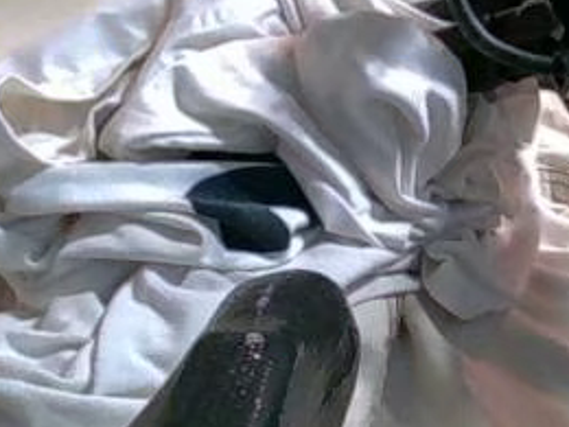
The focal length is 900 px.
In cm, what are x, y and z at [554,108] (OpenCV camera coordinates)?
(15.4, -6.0, 48.9)

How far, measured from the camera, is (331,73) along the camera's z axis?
30.4 centimetres

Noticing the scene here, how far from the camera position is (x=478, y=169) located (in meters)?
0.329

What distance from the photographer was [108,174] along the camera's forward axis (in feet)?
0.989

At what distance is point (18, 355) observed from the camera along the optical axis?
275mm

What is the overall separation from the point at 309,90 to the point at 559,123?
22.2 centimetres

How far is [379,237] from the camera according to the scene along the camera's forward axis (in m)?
0.314

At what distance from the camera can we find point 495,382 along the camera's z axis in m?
0.308

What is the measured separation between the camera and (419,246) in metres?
0.327

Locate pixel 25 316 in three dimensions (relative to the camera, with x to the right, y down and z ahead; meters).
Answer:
(-0.082, 0.034, 0.300)

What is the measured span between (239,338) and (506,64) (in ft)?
0.804

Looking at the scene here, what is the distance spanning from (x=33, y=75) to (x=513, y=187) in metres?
0.182

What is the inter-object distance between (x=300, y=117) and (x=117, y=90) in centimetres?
6.8

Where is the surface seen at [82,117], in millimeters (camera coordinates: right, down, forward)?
(-70, -33, 325)

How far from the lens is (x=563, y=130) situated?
1.556 ft

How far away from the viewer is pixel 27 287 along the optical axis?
311 mm

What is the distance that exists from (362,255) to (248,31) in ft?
0.305

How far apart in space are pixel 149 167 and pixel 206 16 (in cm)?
6.3
